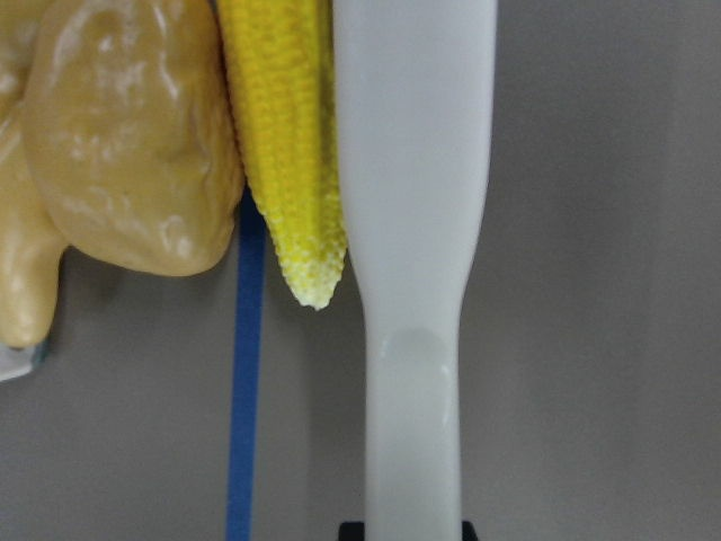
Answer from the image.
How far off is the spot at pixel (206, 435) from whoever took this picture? Looks like 0.200 meters.
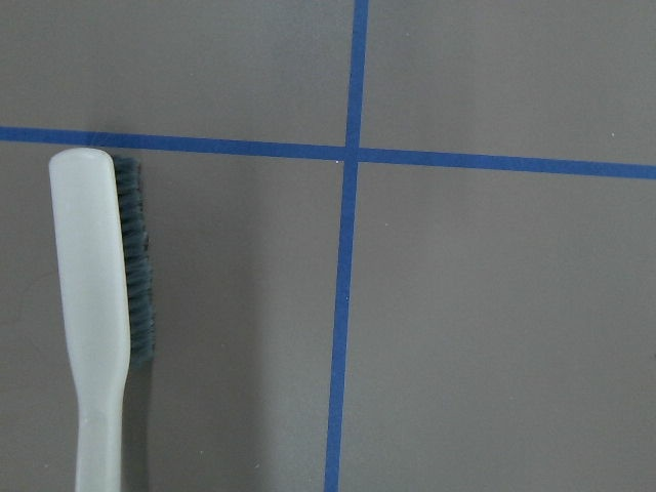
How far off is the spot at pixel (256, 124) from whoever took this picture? Looks like 0.333 meters.
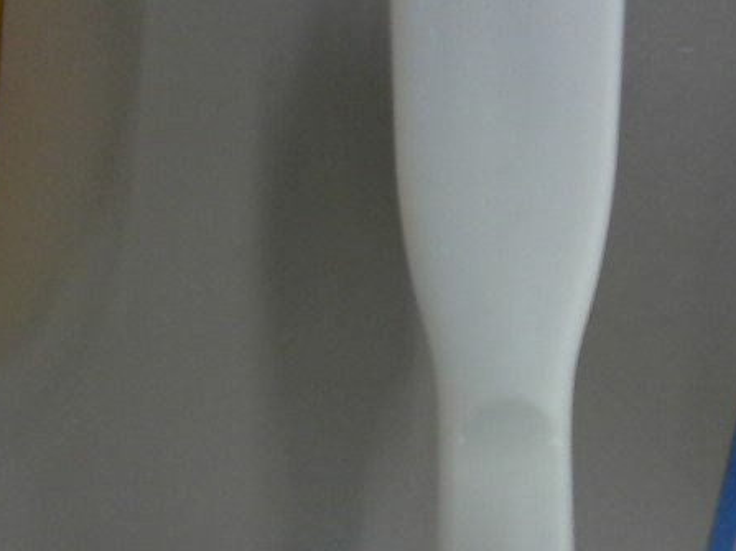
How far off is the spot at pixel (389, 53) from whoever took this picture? Looks like 0.260 meters.
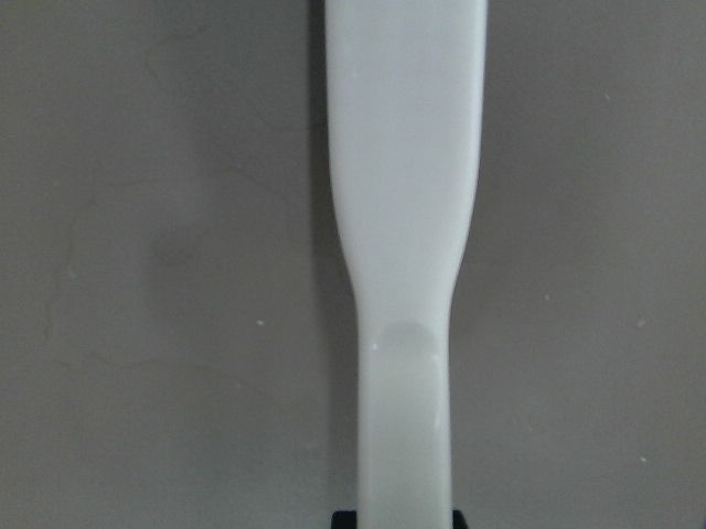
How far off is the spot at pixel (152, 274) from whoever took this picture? Looks like 0.191 meters.
